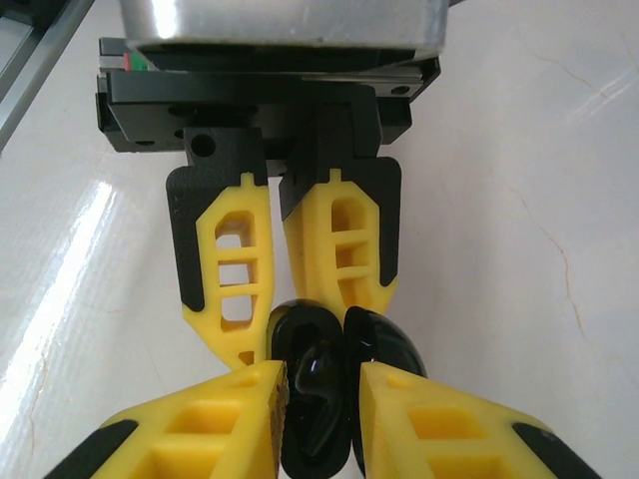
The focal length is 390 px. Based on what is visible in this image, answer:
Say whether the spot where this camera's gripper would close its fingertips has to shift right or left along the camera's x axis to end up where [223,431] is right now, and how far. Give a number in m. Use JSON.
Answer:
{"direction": "left", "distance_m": 0.019}

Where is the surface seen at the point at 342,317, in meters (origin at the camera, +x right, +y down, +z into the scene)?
(0.008, 0.024, 0.116)

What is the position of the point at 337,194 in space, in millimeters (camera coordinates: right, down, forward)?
(6, -12, 110)

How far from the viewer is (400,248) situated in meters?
0.28

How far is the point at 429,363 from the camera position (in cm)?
25.7

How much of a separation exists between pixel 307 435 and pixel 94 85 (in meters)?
0.28

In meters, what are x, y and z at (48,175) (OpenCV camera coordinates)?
(-0.168, -0.039, 0.242)

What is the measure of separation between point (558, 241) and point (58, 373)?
36.3 cm

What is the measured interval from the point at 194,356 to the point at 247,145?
0.16 metres

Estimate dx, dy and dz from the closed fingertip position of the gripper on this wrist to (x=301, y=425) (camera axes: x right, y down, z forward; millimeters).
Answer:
(-6, 15, 9)

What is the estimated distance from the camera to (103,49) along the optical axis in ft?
0.32

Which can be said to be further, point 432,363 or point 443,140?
point 443,140

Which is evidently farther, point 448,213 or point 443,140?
point 443,140

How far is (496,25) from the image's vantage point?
407 millimetres

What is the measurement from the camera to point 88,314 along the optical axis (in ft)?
0.72

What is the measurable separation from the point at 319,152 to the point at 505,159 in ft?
0.95

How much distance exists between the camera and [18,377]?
0.660ft

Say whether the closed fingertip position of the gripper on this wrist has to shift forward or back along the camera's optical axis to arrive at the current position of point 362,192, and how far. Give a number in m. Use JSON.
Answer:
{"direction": "forward", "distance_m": 0.018}

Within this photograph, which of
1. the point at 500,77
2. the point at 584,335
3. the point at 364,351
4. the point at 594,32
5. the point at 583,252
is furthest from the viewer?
the point at 594,32

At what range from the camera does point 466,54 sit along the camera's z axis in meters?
0.38

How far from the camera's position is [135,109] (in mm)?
97

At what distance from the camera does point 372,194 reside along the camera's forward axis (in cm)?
11.2

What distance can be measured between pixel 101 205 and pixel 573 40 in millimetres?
502

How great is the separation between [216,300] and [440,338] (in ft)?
0.66

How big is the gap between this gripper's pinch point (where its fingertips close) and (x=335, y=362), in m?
0.009

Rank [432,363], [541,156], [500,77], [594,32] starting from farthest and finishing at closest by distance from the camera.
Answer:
1. [594,32]
2. [500,77]
3. [541,156]
4. [432,363]

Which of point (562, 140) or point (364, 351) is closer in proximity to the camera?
point (364, 351)
